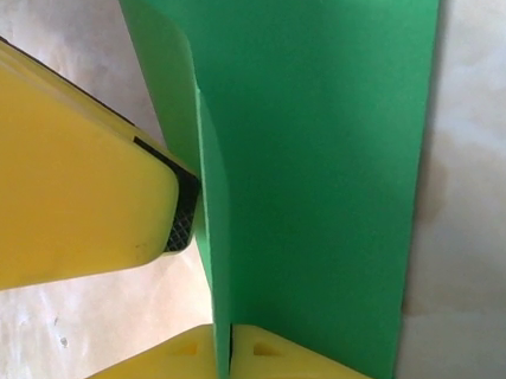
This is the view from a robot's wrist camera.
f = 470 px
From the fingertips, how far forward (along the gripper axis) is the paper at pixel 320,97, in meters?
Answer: 0.019
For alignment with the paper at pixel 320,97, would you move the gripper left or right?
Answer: right
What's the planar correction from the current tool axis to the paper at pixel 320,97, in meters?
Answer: right by 0.018, up by 0.046
